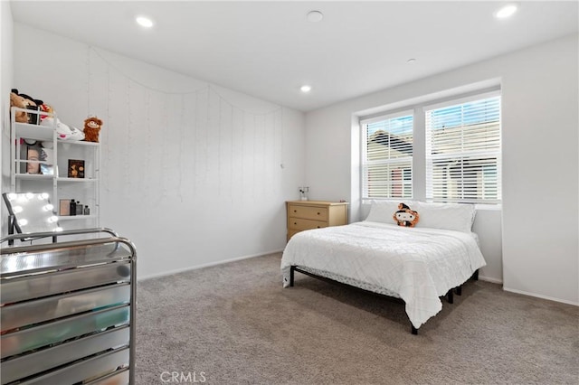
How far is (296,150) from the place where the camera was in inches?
200

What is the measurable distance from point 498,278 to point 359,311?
6.47ft

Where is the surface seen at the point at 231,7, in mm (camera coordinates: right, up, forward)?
(-480, 1522, 2236)

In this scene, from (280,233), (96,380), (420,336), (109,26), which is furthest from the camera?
(280,233)

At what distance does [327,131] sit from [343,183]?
3.27 feet

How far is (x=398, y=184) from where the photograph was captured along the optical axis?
4.18 meters

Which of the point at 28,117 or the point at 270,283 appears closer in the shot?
the point at 28,117

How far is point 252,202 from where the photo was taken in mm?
4371

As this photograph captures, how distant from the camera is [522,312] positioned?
238 centimetres

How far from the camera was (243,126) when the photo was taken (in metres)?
4.23

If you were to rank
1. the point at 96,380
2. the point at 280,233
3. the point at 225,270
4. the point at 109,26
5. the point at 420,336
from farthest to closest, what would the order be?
the point at 280,233 > the point at 225,270 > the point at 109,26 > the point at 420,336 > the point at 96,380

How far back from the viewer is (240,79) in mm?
3703

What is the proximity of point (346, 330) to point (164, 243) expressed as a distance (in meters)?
2.43

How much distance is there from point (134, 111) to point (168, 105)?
1.37 feet

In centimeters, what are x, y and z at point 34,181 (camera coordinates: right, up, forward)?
(-235, 10, 251)

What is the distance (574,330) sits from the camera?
2062mm

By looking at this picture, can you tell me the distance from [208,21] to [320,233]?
2303mm

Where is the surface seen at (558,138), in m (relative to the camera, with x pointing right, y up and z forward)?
(2.62, 0.52, 2.65)

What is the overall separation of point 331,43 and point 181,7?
1.42 metres

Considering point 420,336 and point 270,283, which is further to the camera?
point 270,283

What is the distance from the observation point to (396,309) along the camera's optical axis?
240 centimetres

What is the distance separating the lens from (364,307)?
2455mm

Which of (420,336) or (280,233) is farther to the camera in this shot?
(280,233)
